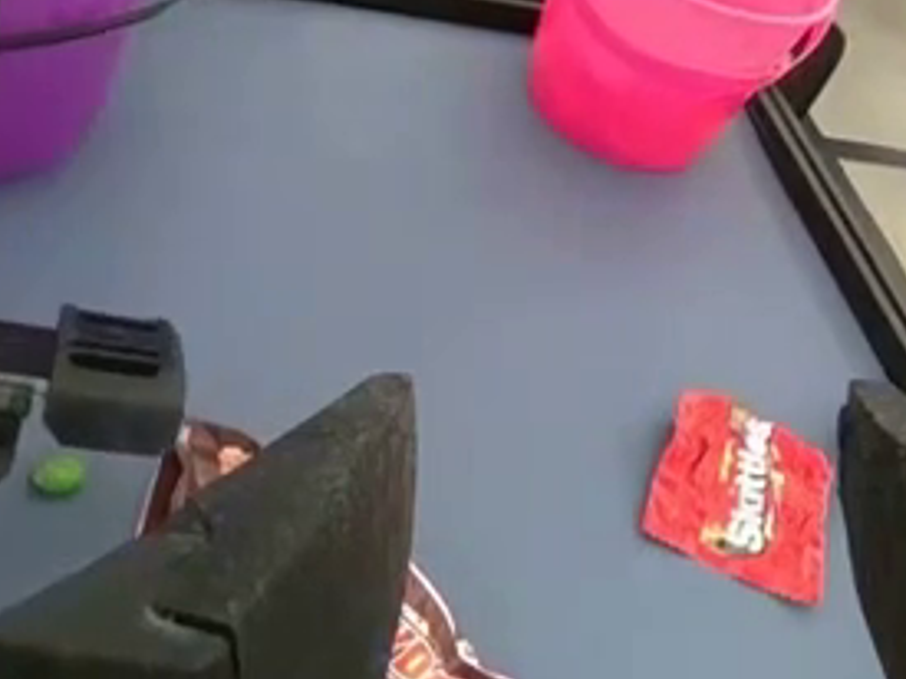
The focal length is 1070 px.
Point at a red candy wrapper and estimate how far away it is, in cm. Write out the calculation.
Pixel: (736, 505)
Edges: (662, 459), (824, 526)
Apparent size = sqrt((824 - 662)^2 + (526 - 459)^2) = 175 px
Real size ≈ 7.2 cm
Distance = focal length * real size / apparent size = 1070 * 7.2 / 175 = 44.0 cm
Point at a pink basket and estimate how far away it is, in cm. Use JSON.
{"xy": [713, 41], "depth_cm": 49.1}
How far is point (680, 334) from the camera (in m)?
0.491
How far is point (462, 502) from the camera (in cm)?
38.3
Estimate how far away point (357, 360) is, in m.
0.413
